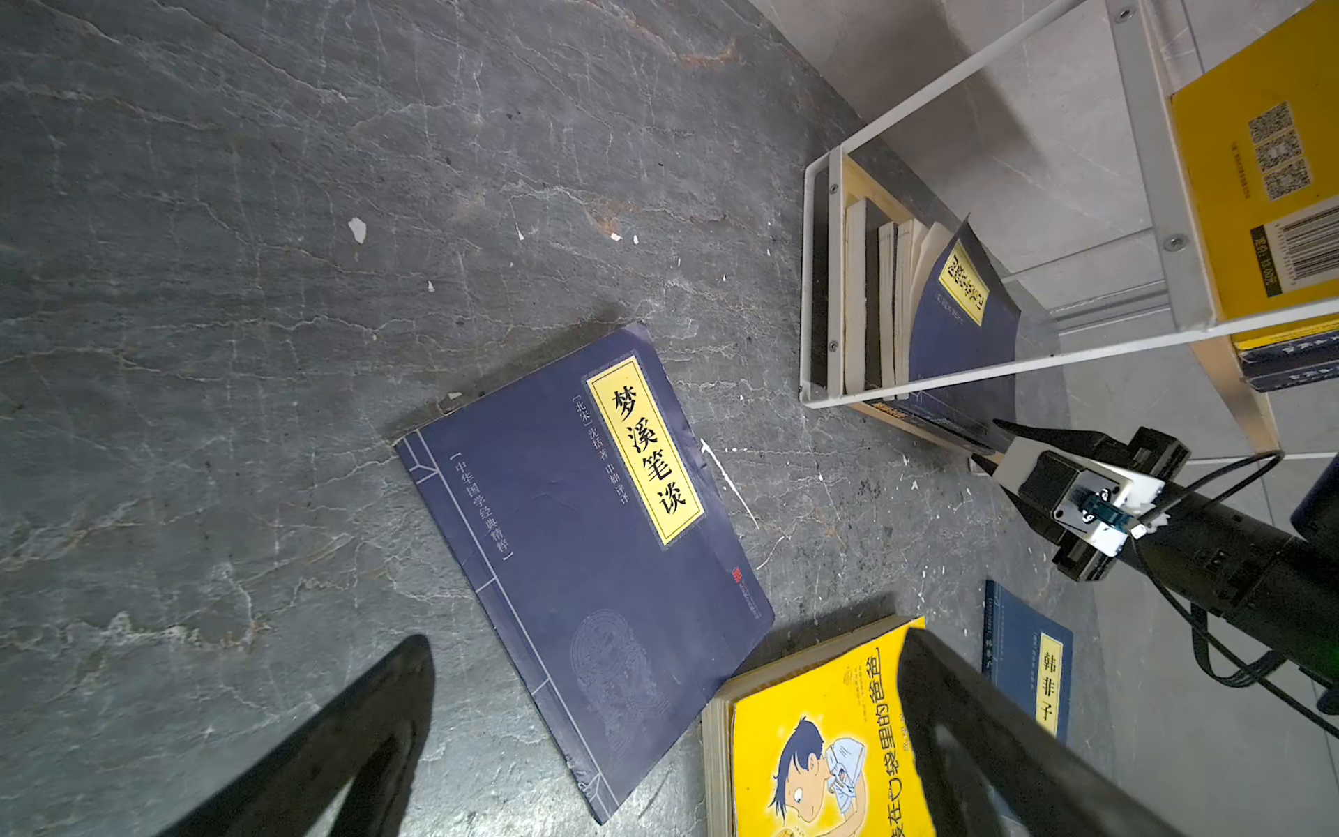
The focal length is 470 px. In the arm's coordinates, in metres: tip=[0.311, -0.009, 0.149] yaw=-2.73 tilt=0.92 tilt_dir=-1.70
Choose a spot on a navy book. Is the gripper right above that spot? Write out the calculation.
Navy book: at (560, 475)
Spot straight below the gripper: (487, 603)
Gap right in the image: about 0.027 m
Gap up in the image: about 0.052 m
Image right, in the arm's axes = (cos(yaw), sin(yaw)) = (cos(-2.73), sin(-2.73)) = (-0.916, -0.400)
Image up, in the arm's axes = (-sin(yaw), cos(yaw)) = (0.400, -0.916)
Move = gap right * image right + gap up * image up = 0.027 * (-0.916, -0.400) + 0.052 * (0.400, -0.916) = (-0.004, -0.058) m
New position = tip + move = (0.311, -0.009) + (-0.004, -0.058) = (0.307, -0.067) m
Length of the move = sqrt((-0.004)^2 + (-0.058)^2) = 0.058 m
Lined up (within 0.02 m)? 0.058 >= 0.02, so no
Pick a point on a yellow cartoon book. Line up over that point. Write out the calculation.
Yellow cartoon book: at (806, 745)
Spot straight below the gripper: (487, 603)
Gap right in the image: about 0.193 m
Gap up in the image: about -0.087 m
Image right, in the arm's axes = (cos(yaw), sin(yaw)) = (cos(-2.73), sin(-2.73)) = (-0.916, -0.400)
Image up, in the arm's axes = (-sin(yaw), cos(yaw)) = (0.400, -0.916)
Move = gap right * image right + gap up * image up = 0.193 * (-0.916, -0.400) + (-0.087) * (0.400, -0.916) = (-0.212, 0.002) m
New position = tip + move = (0.311, -0.009) + (-0.212, 0.002) = (0.099, -0.007) m
Length of the move = sqrt((-0.212)^2 + 0.002^2) = 0.212 m
Lined up already (within 0.02 m)? 0.212 >= 0.02, so no
